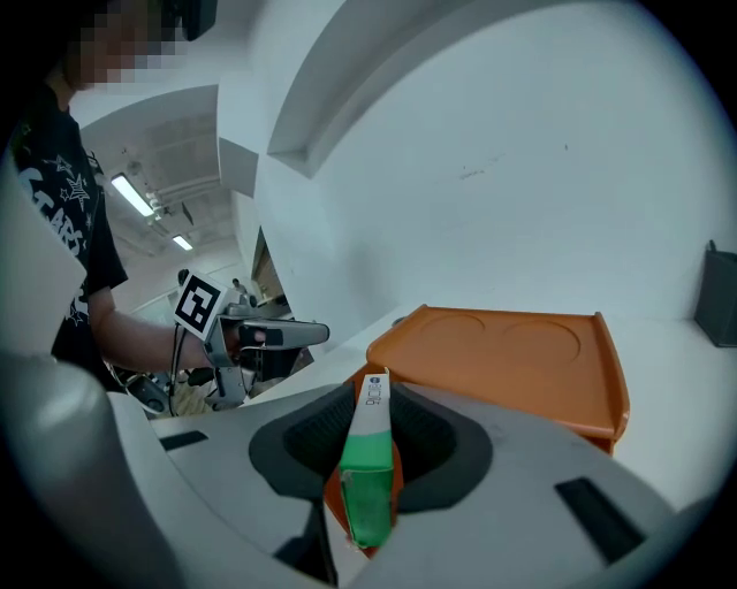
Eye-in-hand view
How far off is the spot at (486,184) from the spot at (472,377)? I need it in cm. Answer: 33 centimeters
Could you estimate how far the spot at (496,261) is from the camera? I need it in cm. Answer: 30 centimeters
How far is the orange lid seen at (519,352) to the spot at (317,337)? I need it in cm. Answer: 24 centimeters
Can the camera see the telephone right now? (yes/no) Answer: No
